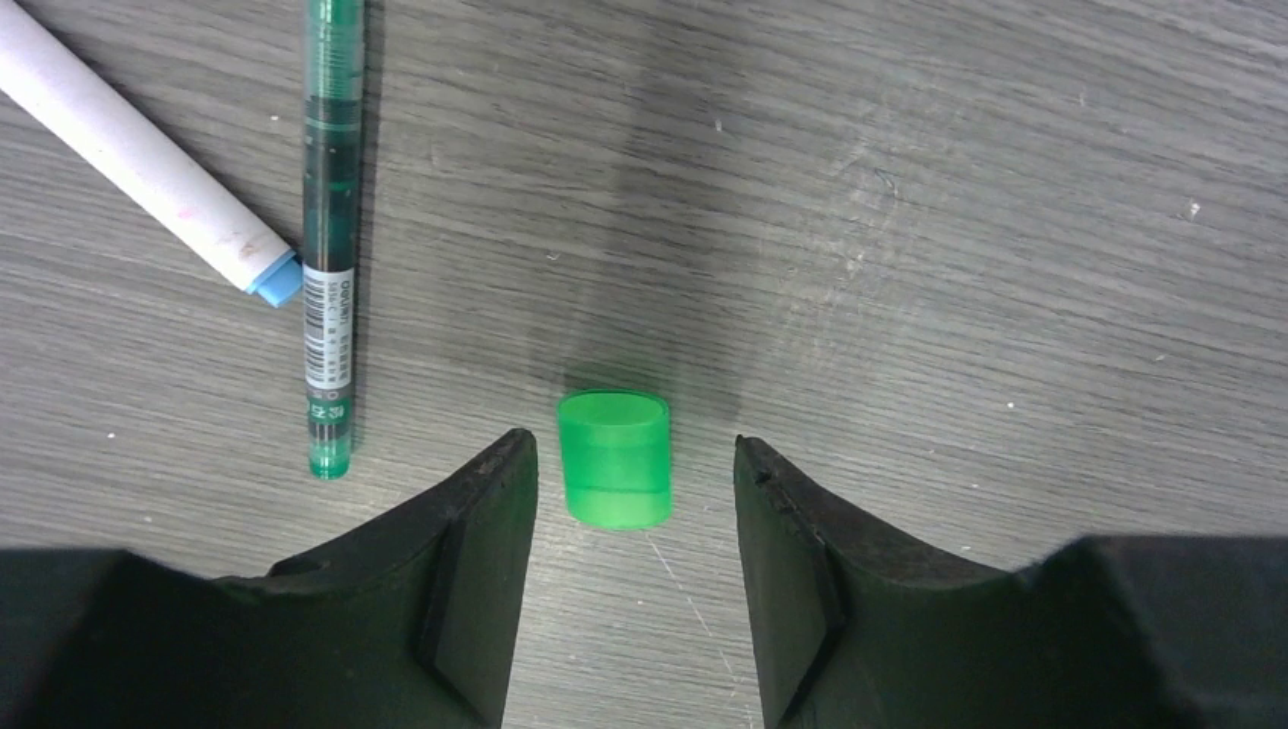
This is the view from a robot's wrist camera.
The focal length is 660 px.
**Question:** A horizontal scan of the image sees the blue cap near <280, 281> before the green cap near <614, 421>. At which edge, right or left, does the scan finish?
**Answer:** right

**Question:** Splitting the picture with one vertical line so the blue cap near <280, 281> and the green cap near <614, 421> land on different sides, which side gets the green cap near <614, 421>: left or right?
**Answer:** right

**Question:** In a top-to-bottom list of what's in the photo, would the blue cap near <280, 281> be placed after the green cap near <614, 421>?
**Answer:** no

